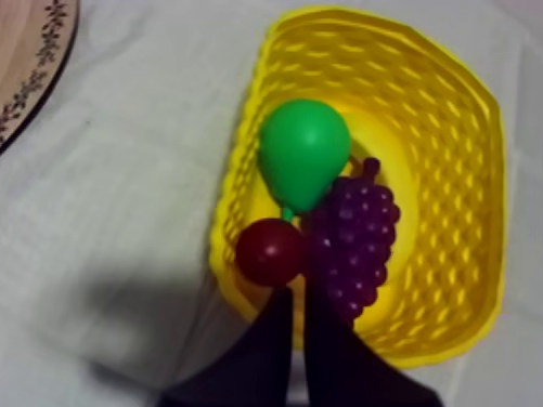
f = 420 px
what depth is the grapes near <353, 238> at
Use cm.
It's 26.7 centimetres away.
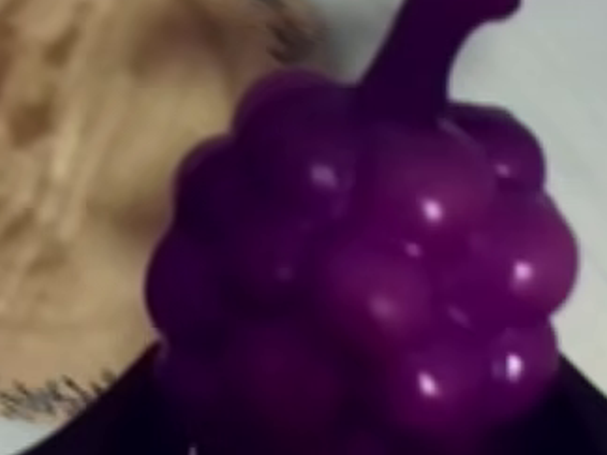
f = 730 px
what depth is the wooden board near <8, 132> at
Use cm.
It's 37.3 centimetres away.
